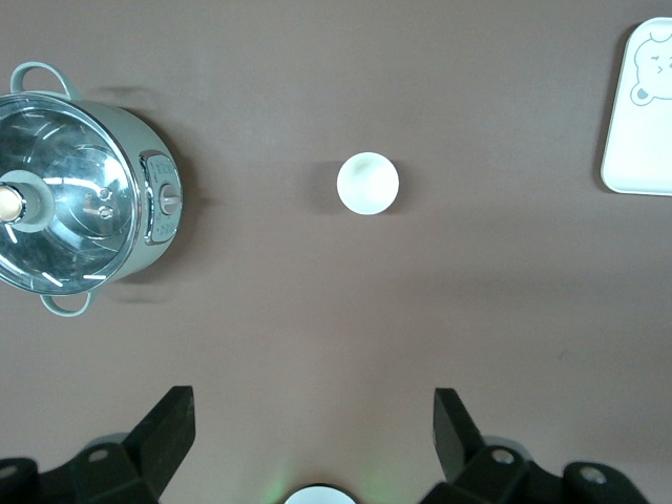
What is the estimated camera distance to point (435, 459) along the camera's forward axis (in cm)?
68.3

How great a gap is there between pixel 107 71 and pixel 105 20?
6.7 cm

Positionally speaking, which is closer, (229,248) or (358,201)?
(358,201)

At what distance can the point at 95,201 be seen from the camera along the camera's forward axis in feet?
1.80

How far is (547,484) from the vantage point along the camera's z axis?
0.10 meters

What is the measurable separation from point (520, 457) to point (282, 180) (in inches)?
21.00

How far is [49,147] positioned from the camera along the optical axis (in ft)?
1.73

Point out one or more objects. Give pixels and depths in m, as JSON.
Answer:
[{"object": "pot", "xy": [79, 200], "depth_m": 0.550}]

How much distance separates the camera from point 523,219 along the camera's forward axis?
0.59 meters

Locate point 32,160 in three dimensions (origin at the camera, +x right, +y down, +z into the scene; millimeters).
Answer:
(-396, -124, 519)

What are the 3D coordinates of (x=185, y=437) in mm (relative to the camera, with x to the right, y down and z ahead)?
(-55, 64, 143)

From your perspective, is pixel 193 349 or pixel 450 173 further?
pixel 193 349

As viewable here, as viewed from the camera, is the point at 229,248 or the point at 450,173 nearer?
the point at 450,173

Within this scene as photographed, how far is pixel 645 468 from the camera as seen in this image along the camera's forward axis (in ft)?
2.18

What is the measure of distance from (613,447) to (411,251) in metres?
0.47

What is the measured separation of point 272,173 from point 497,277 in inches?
14.51

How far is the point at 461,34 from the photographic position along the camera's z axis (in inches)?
21.32

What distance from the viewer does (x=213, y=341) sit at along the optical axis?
25.97 inches
